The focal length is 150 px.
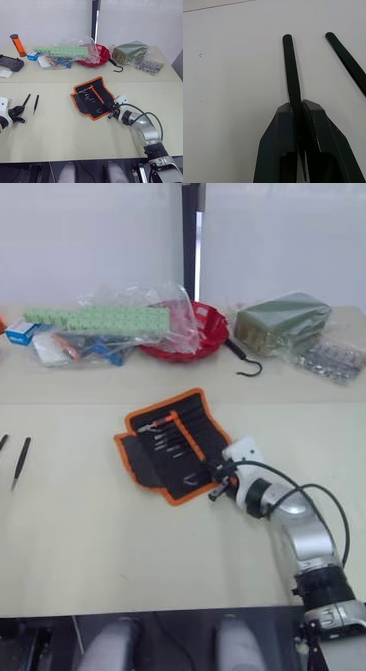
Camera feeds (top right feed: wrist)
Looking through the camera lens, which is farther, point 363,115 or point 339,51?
point 339,51

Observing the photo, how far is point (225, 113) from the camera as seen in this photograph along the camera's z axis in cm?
11.1

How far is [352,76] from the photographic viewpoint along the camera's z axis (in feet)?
0.38

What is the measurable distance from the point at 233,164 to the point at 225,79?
0.07m

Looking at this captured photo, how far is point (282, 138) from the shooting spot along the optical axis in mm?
61

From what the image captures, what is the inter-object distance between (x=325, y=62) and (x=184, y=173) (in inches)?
5.06

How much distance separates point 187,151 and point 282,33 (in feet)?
0.42

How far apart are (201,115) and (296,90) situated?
7.1 cm

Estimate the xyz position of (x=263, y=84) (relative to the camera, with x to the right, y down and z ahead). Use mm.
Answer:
(-8, -5, 120)

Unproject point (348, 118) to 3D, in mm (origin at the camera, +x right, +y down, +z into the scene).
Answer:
(50, 19, 99)

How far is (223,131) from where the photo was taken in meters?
0.10

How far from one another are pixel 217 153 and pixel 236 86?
51 mm

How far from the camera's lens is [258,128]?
0.332ft

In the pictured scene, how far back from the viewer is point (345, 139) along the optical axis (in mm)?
62

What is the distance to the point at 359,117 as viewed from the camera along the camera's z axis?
9.9 centimetres

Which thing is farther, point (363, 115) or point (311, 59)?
point (311, 59)

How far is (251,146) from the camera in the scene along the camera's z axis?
0.313 ft

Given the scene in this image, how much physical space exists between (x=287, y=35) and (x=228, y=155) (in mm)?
111

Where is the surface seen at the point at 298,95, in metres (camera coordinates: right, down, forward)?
(0.017, 0.003, 0.105)

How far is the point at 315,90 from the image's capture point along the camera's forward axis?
0.369ft
